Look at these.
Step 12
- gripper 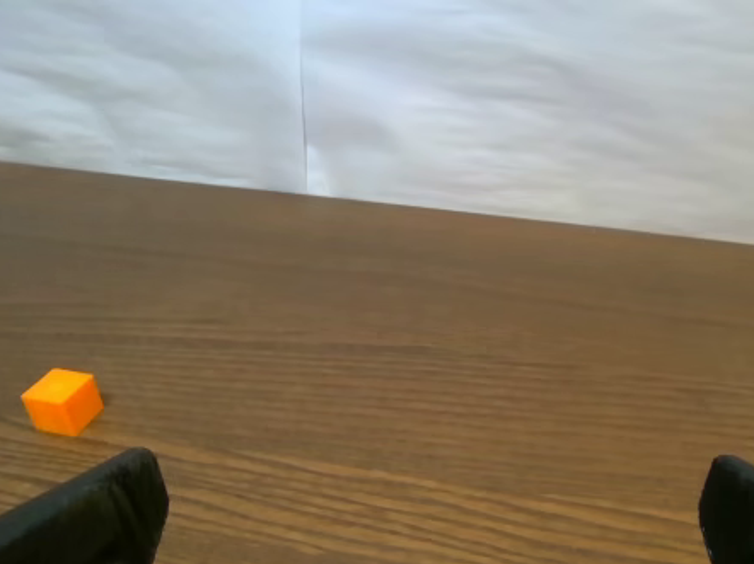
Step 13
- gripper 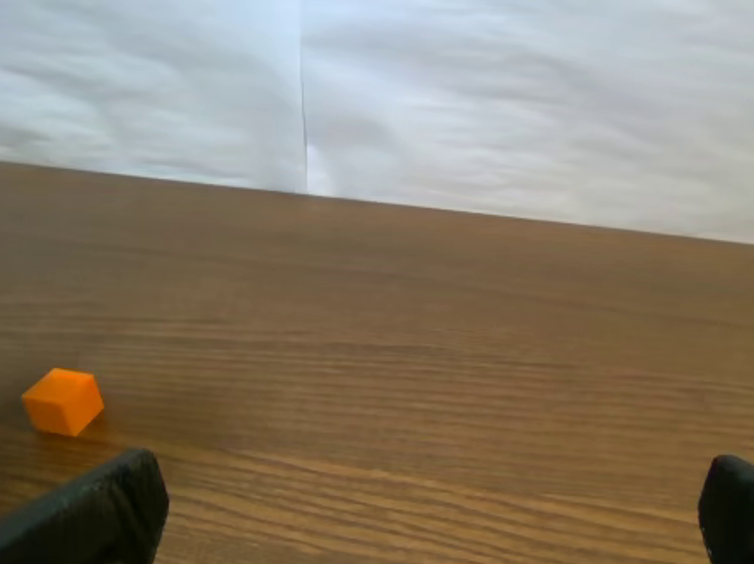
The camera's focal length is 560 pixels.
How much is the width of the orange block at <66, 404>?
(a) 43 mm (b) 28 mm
a
